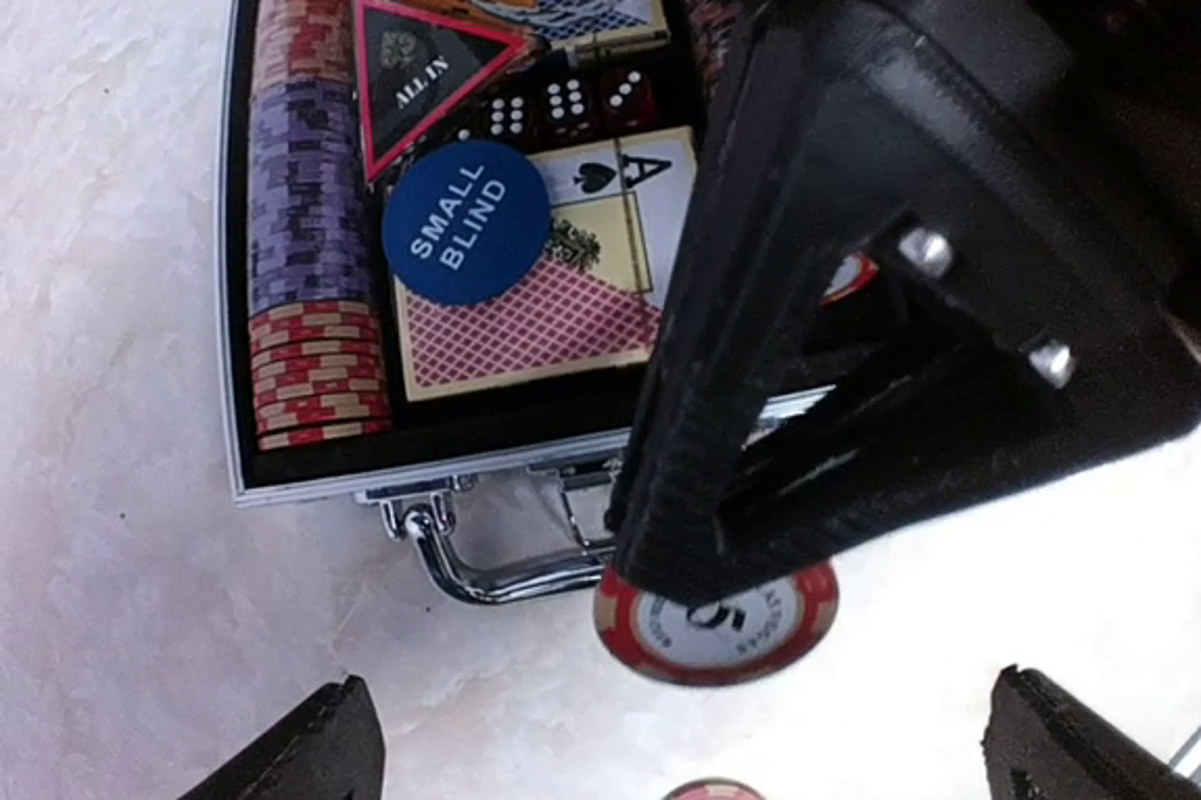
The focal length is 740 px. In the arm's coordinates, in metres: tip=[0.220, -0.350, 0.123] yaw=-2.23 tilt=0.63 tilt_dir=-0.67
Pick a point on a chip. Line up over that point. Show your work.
Chip: at (732, 642)
Where the gripper would land: (678, 687)
Error right in the image ~ 0.009 m
Error up in the image ~ 0.008 m
Image right, in the arm's axes = (cos(yaw), sin(yaw)) = (cos(-2.23), sin(-2.23)) = (-0.612, -0.790)
Image up, in the arm's axes = (-sin(yaw), cos(yaw)) = (0.790, -0.612)
Move = error right * image right + error up * image up = 0.009 * (-0.612, -0.790) + 0.008 * (0.790, -0.612) = (0.001, -0.012) m
Goal = tip + move = (0.220, -0.350) + (0.001, -0.012) = (0.221, -0.362) m
Distance to move = sqrt(0.001**2 + (-0.012)**2) = 0.012 m
Lined up already (within 0.02 m)? 0.012 < 0.02, so yes
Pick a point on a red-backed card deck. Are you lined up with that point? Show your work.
Red-backed card deck: at (581, 314)
Where the gripper would land: (678, 687)
Error right in the image ~ -0.023 m
Error up in the image ~ 0.081 m
Image right, in the arm's axes = (cos(yaw), sin(yaw)) = (cos(-2.23), sin(-2.23)) = (-0.612, -0.790)
Image up, in the arm's axes = (-sin(yaw), cos(yaw)) = (0.790, -0.612)
Move = error right * image right + error up * image up = -0.023 * (-0.612, -0.790) + 0.081 * (0.790, -0.612) = (0.078, -0.031) m
Goal = tip + move = (0.220, -0.350) + (0.078, -0.031) = (0.298, -0.381) m
Distance to move = sqrt(0.078**2 + (-0.031)**2) = 0.084 m
Lined up (within 0.02 m)? 0.084 >= 0.02, so no
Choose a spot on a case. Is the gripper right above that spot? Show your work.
Case: at (554, 429)
Where the gripper would land: (678, 687)
Error right in the image ~ -0.030 m
Error up in the image ~ 0.050 m
Image right, in the arm's axes = (cos(yaw), sin(yaw)) = (cos(-2.23), sin(-2.23)) = (-0.612, -0.790)
Image up, in the arm's axes = (-sin(yaw), cos(yaw)) = (0.790, -0.612)
Move = error right * image right + error up * image up = -0.030 * (-0.612, -0.790) + 0.050 * (0.790, -0.612) = (0.058, -0.007) m
Goal = tip + move = (0.220, -0.350) + (0.058, -0.007) = (0.278, -0.357) m
Distance to move = sqrt(0.058**2 + (-0.007)**2) = 0.058 m
Lined up (within 0.02 m)? 0.058 >= 0.02, so no
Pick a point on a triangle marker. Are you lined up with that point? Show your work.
Triangle marker: at (425, 59)
Where the gripper would land: (678, 687)
Error right in the image ~ -0.069 m
Error up in the image ~ 0.156 m
Image right, in the arm's axes = (cos(yaw), sin(yaw)) = (cos(-2.23), sin(-2.23)) = (-0.612, -0.790)
Image up, in the arm's axes = (-sin(yaw), cos(yaw)) = (0.790, -0.612)
Move = error right * image right + error up * image up = -0.069 * (-0.612, -0.790) + 0.156 * (0.790, -0.612) = (0.165, -0.041) m
Goal = tip + move = (0.220, -0.350) + (0.165, -0.041) = (0.385, -0.391) m
Distance to move = sqrt(0.165**2 + (-0.041)**2) = 0.170 m
Lined up (within 0.02 m)? 0.170 >= 0.02, so no
